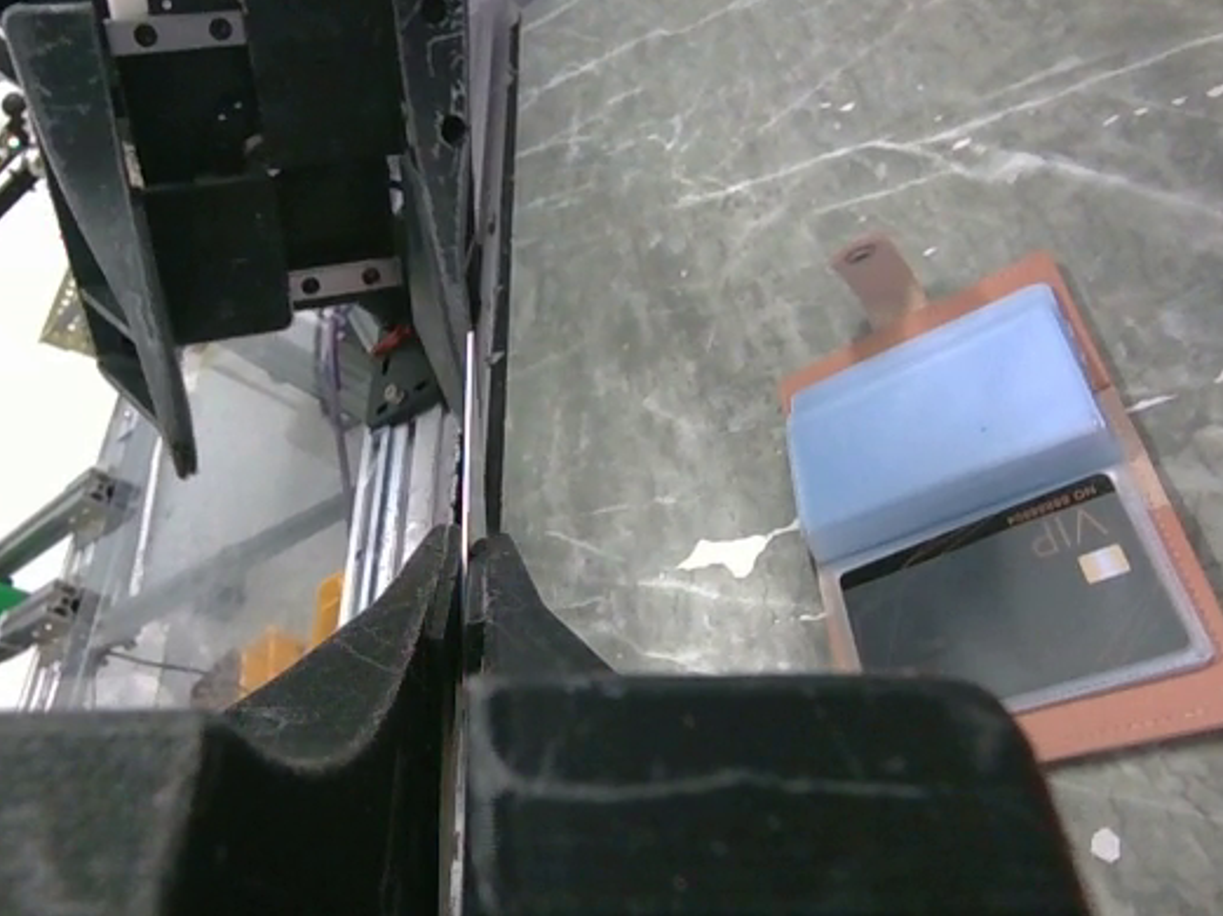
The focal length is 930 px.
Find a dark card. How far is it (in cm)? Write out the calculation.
Position in the image: (1041, 602)
Opposite edges: (985, 519), (1052, 701)
Span in the image = √((1052 − 985)² + (701 − 519)²) = 194 px
Physical span ≈ 5.6 cm
Distance from the camera = focal length × physical span / span in the image = 930 × 5.6 / 194 = 26.8 cm
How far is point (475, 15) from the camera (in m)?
0.760
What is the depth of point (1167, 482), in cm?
25.8
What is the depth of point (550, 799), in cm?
3.5
